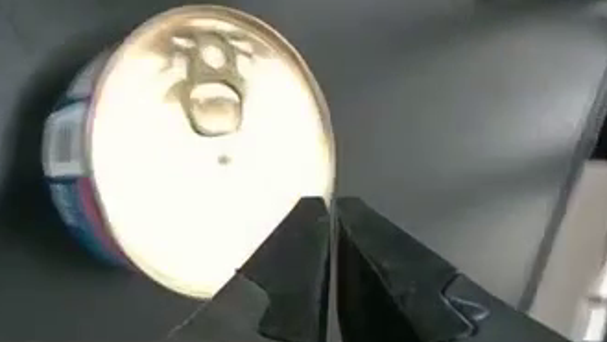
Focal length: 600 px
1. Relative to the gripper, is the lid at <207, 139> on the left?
yep
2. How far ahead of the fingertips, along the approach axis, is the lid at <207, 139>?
5.5 centimetres
